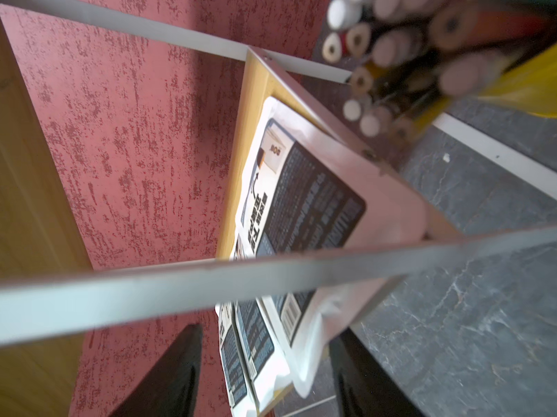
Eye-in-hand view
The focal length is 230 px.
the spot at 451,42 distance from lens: 0.047 metres
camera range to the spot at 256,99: 0.185 metres
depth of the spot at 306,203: 0.104 metres
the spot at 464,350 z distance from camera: 0.213 metres
